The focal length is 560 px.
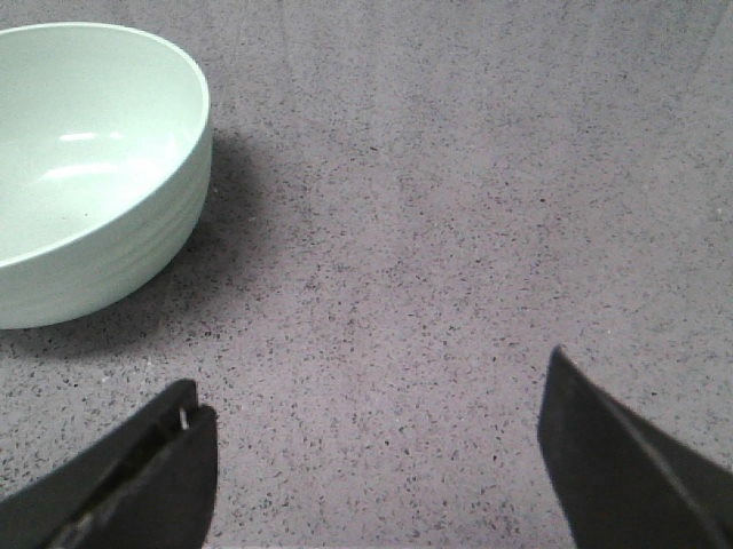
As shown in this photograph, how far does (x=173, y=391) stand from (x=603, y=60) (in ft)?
1.625

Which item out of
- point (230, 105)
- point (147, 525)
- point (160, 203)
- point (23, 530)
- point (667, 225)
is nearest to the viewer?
point (23, 530)

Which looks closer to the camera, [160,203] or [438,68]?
[160,203]

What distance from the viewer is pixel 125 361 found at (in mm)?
305

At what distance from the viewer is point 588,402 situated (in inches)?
3.79

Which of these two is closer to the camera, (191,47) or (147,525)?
(147,525)

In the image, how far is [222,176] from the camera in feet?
1.308

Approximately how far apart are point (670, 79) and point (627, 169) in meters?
0.130

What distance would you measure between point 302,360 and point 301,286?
5.0 cm

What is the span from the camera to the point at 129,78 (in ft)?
1.159

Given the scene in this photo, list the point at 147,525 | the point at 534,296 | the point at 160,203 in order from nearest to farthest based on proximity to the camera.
1. the point at 147,525
2. the point at 160,203
3. the point at 534,296

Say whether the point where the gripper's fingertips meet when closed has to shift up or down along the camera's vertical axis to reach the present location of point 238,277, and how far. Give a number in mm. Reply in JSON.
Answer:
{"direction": "up", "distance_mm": 22}

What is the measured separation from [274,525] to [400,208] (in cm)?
20.8

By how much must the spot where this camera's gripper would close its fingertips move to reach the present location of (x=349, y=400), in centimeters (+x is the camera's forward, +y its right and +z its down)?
(17.3, -1.0, 4.0)

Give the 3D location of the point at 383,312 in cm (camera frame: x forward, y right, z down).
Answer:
(32.3, 1.2, 3.0)

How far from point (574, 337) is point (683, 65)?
311mm

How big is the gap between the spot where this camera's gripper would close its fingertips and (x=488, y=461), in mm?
174

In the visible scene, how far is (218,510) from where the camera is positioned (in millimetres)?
256

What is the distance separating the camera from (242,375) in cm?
29.9

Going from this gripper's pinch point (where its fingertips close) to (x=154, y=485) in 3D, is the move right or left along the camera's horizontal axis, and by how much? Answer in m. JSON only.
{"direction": "left", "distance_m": 0.035}

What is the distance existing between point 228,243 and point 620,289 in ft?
0.784

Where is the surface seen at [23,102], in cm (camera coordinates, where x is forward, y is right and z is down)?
(35.7, -21.3, -10.0)

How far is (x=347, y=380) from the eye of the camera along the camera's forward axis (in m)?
0.296

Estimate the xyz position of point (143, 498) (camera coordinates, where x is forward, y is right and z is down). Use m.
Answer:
(0.085, -0.033, 0.035)

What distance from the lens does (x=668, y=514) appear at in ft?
0.229

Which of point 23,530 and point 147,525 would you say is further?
point 147,525

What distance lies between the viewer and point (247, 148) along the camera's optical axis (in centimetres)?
41.9
